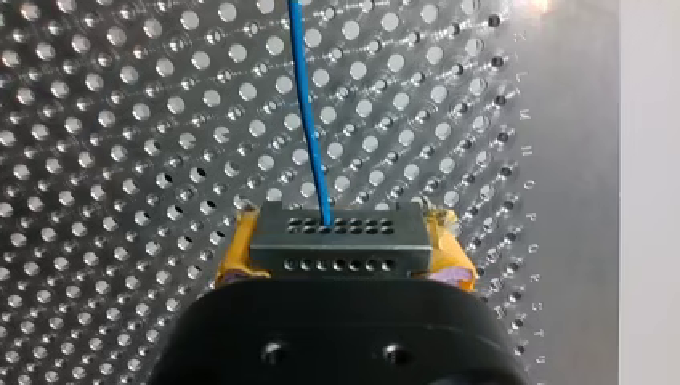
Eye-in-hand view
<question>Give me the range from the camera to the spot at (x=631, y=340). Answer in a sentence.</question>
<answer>Along the camera's viewing axis, the spot at (x=631, y=340) is 13.3 inches out.</answer>
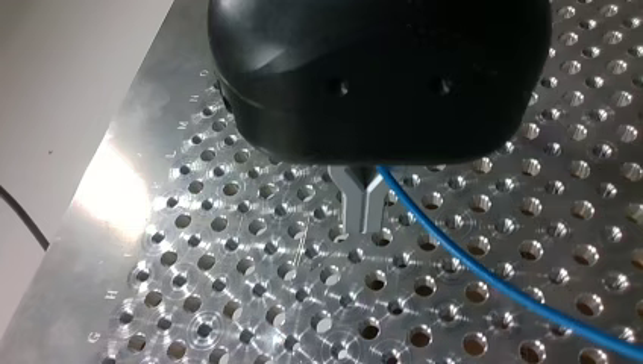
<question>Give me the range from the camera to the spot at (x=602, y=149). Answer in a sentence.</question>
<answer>Along the camera's viewing axis, the spot at (x=602, y=149) is 7.9 inches out.</answer>
